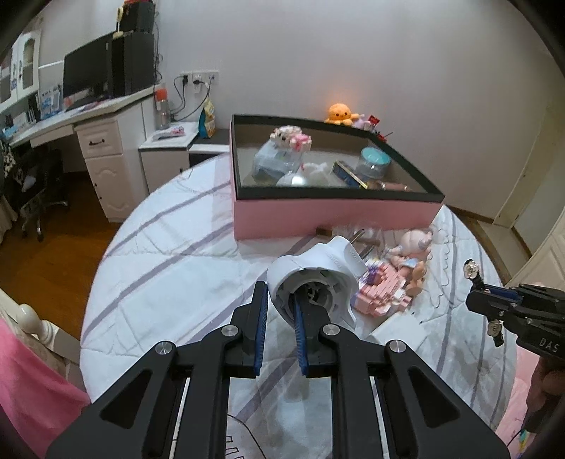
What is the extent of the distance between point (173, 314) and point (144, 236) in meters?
0.093

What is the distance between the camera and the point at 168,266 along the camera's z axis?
0.560ft

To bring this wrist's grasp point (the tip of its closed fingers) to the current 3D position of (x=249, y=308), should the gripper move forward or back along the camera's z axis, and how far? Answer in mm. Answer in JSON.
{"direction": "back", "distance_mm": 37}

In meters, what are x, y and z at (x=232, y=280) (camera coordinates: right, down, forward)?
(-0.036, 0.040, 0.173)

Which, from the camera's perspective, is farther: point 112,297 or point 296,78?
point 296,78

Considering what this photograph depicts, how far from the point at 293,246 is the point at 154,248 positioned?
5.29 inches

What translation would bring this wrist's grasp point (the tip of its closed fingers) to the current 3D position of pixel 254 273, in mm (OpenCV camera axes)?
(-19, 0, 51)

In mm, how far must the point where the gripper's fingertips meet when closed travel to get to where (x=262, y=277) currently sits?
51

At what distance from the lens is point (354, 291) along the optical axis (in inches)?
4.32

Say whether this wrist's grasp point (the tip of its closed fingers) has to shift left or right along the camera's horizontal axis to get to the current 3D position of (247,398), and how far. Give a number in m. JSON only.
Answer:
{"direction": "left", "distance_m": 0.019}

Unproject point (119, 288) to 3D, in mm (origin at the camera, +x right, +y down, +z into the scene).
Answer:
(-134, 48, 144)

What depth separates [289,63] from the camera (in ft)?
3.217

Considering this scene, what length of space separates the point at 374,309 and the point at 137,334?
7.17 inches

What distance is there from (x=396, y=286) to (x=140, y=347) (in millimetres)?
204

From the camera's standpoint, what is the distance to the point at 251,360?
65mm

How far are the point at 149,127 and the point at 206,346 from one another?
1334 millimetres

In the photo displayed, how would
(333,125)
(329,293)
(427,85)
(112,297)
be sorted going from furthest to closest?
1. (427,85)
2. (333,125)
3. (112,297)
4. (329,293)

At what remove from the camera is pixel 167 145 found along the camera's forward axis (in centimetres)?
94.6

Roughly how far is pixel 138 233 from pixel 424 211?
34.3cm

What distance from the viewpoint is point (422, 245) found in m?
0.191

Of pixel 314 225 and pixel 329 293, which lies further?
pixel 314 225

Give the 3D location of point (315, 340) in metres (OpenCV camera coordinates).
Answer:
(0.014, 0.040, 0.073)

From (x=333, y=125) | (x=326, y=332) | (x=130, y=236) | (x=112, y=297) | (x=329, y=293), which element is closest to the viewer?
(x=326, y=332)

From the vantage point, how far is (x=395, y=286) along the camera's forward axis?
15.7 cm

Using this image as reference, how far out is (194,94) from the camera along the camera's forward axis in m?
1.065

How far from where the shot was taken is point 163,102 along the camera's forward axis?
3.229 ft
